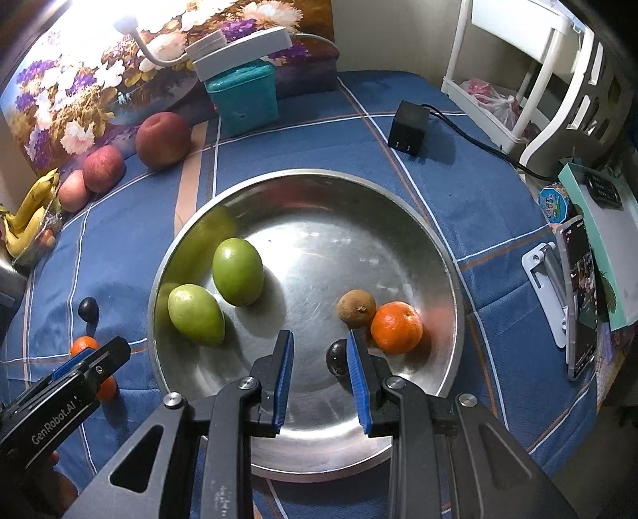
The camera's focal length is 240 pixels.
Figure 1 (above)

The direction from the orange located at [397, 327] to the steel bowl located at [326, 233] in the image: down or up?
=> up
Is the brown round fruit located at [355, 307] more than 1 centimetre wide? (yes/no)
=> yes
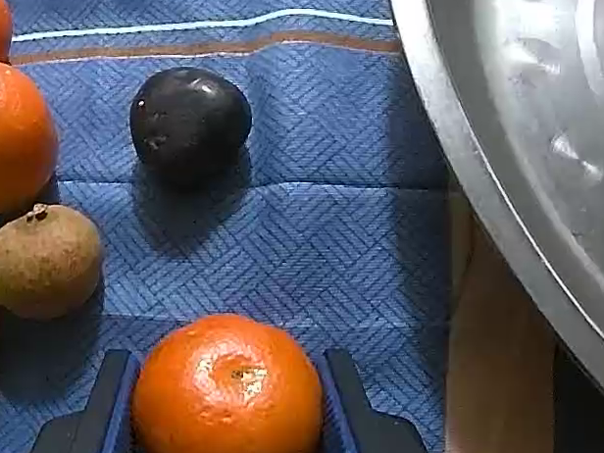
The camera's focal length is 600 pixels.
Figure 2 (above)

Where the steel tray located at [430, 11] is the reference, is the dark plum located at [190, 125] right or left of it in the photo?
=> left
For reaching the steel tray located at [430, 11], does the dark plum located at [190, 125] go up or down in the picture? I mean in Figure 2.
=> up
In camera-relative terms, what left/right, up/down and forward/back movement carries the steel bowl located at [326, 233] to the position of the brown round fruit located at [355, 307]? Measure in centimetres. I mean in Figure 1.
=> right 1.7 / down 5.6 / back 4.5
